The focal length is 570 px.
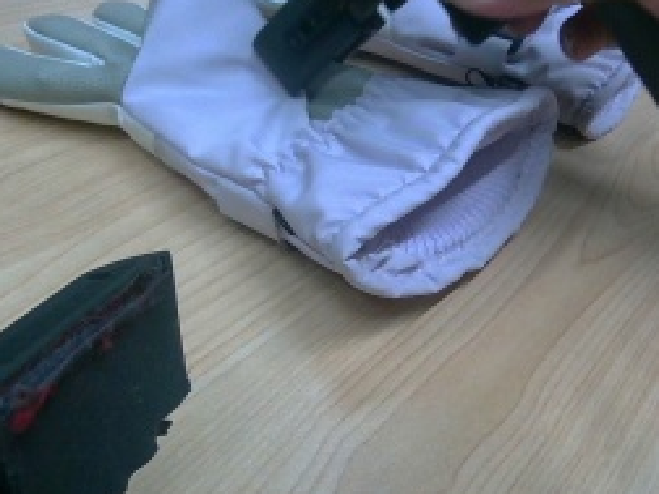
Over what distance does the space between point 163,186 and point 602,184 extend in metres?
0.178

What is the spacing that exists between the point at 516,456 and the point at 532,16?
140 millimetres

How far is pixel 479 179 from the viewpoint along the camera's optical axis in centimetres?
18.3

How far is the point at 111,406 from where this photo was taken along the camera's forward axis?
0.247ft

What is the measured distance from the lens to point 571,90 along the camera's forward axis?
0.749 ft

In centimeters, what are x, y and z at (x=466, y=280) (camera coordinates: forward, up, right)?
(18.4, -1.1, 4.6)

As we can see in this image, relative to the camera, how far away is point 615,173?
0.772 feet

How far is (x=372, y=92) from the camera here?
199 millimetres

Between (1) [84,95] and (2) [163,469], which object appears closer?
(2) [163,469]

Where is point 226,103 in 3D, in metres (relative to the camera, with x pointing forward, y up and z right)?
(0.211, 0.052, -0.036)

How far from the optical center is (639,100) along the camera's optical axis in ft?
0.944

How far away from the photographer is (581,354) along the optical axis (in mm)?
159

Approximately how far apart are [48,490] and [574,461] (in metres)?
0.116

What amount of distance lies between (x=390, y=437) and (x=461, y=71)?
0.585 ft

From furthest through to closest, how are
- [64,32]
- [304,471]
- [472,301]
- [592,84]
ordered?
[64,32]
[592,84]
[472,301]
[304,471]

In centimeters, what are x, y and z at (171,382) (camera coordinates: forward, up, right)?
(8.9, -2.1, -2.3)

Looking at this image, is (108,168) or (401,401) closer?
(401,401)

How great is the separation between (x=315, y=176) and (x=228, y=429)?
2.97 inches

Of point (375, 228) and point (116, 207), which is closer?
point (375, 228)

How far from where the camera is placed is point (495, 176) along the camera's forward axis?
7.37 inches

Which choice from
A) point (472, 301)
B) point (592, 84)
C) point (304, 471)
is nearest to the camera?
point (304, 471)

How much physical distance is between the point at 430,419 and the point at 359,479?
0.081 feet

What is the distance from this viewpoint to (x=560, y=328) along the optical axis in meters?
0.168
